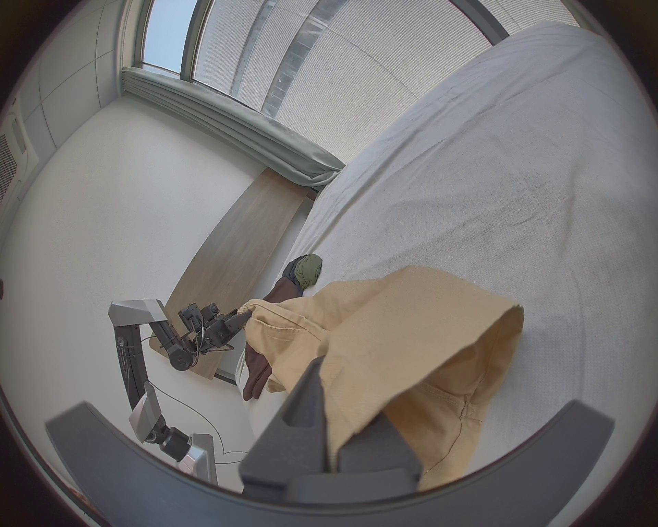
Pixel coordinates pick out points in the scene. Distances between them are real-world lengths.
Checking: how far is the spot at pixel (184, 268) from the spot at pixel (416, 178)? Close to 1.162 m.
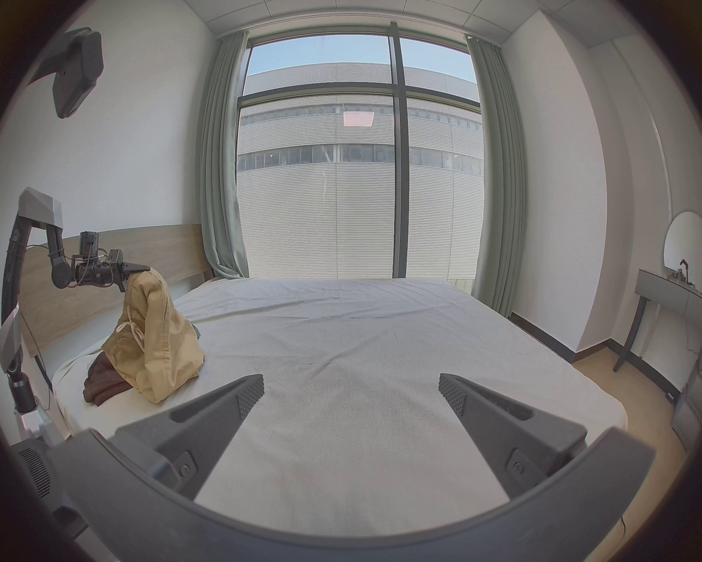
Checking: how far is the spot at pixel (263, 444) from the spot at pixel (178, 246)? Close to 1.427 m.
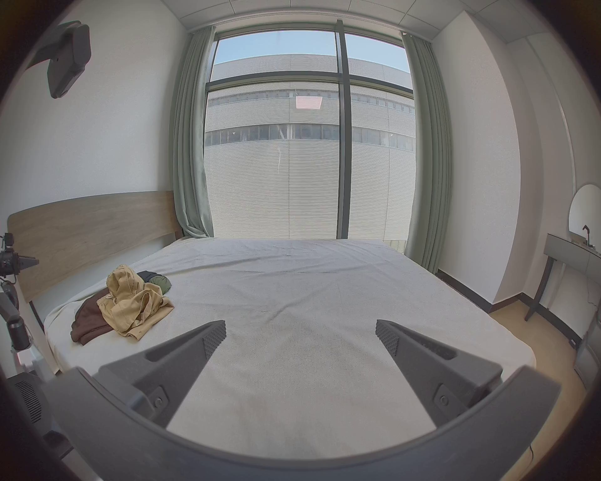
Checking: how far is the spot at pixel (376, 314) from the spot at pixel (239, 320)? Close to 0.457 m.
